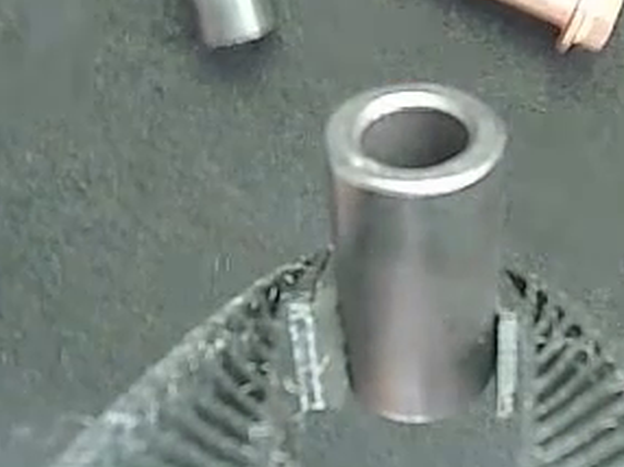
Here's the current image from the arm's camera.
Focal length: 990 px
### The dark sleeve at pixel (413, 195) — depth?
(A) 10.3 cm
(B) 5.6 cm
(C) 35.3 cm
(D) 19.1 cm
A

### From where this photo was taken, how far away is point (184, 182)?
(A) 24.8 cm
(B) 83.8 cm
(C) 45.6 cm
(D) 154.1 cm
A

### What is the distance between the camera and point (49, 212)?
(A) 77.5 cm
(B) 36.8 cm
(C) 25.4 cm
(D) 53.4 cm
C

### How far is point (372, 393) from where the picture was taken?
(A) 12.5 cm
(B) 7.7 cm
A

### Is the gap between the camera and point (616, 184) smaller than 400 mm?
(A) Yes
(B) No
A

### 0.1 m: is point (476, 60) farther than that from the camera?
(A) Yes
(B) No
A

